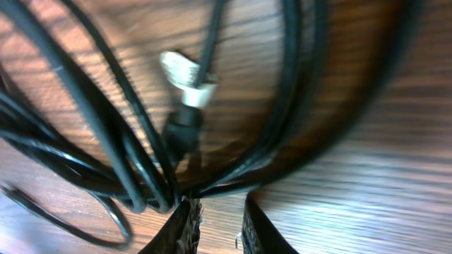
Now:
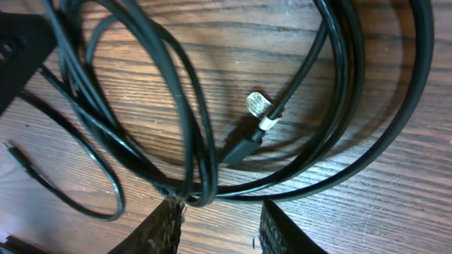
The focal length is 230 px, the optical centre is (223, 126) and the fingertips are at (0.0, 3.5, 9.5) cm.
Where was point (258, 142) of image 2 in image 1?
[194, 126]
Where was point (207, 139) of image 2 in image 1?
[145, 132]
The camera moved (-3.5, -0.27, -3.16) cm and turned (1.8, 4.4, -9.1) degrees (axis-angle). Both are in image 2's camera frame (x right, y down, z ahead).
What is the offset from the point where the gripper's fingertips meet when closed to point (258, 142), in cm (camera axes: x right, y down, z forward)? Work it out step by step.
Match in image 1: (194, 126)
Lens distortion: small
Without the rotation = (194, 126) rotated by (-1.8, -4.4, 9.1) degrees = (176, 127)
Parallax in x = 176 - 258 = -82 px
Pixels from centre = 176 - 223 = -47 px
Depth = (focal length * move right - pixels from centre * move ahead) / parallax = (230 * (-3.5) - (-47) * (-3.16)) / (-82) = (-805 - 148.52) / (-82) = -953.52 / (-82) = 11.6 cm
Right of the camera = (x - centre x) * depth / focal length = (258 - 223) * 11.6 / 230 = 1.8 cm
Down from the camera = (y - centre y) * depth / focal length = (142 - 126) * 11.6 / 230 = 0.8 cm
Offset = (right, down, depth) - fingertips = (1.8, 0.8, 11.6) - (0.0, 3.5, 9.5) = (1.8, -2.7, 2.1) cm
Would closing now pinch that exact spot? no
